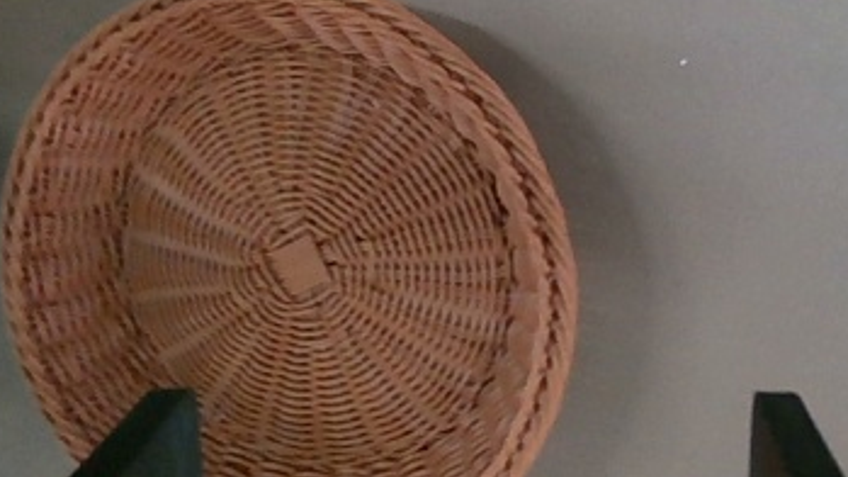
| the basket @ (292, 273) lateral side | Left |
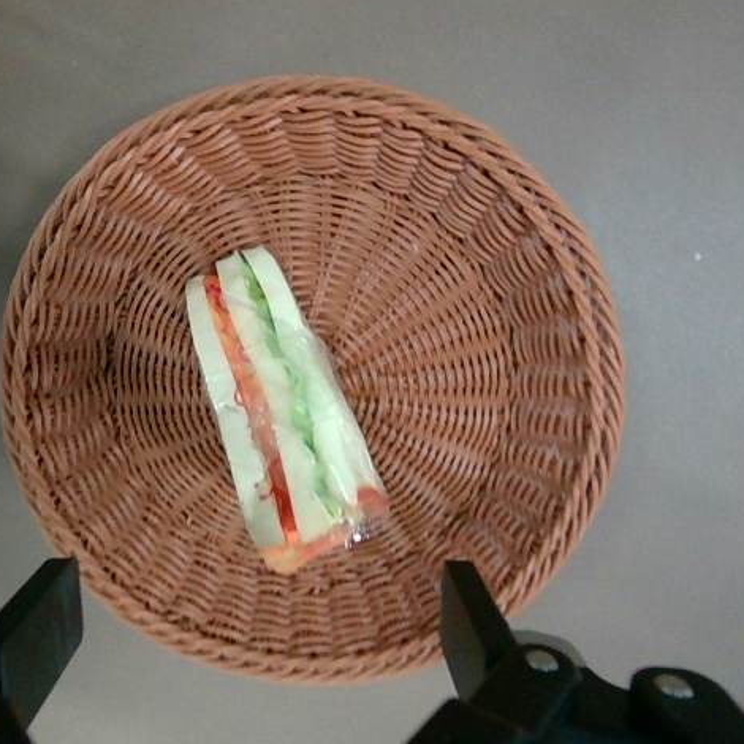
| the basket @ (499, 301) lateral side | Right |
